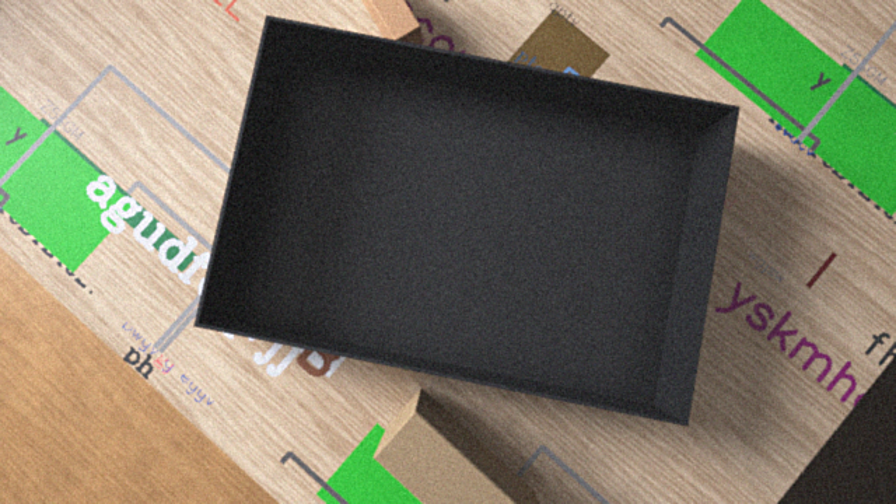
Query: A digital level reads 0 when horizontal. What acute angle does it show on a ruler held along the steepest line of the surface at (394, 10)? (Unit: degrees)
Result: Roughly 0°.
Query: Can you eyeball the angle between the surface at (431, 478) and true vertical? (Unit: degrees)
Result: Roughly 90°.
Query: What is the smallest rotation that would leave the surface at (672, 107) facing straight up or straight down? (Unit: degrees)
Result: Roughly 90°.
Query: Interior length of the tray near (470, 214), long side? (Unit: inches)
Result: Roughly 11 in.
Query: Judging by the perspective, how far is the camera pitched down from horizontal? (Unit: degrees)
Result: Roughly 86°.
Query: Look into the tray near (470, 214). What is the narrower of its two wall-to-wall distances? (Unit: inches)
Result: Roughly 7 in.
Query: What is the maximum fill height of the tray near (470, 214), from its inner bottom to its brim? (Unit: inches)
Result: Roughly 2 in.
